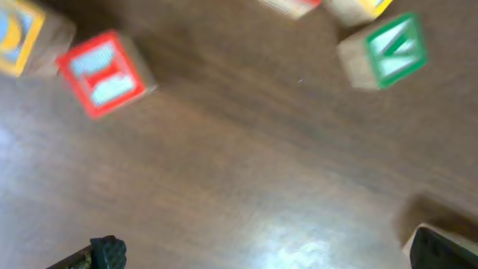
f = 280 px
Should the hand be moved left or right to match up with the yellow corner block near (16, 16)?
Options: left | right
left
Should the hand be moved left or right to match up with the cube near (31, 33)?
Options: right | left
left
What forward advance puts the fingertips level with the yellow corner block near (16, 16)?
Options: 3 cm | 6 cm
6 cm
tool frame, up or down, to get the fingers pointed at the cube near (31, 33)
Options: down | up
up
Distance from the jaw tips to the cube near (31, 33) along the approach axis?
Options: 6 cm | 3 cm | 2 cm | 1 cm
6 cm
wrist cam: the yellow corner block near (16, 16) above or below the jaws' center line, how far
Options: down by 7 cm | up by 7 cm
up by 7 cm
